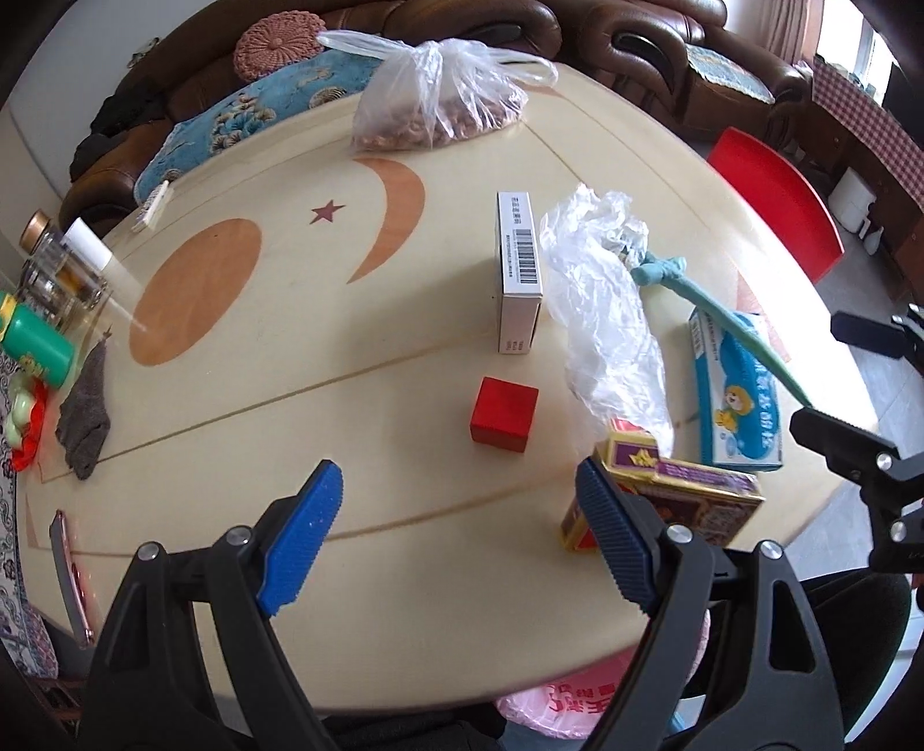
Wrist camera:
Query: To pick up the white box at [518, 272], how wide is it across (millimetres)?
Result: 19 mm.
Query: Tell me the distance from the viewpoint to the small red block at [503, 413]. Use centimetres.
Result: 18 cm.
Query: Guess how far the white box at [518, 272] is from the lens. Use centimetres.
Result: 17 cm.
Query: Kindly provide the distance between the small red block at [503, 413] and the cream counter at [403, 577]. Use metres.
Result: 0.11 m.
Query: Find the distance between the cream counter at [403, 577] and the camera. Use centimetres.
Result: 17 cm.
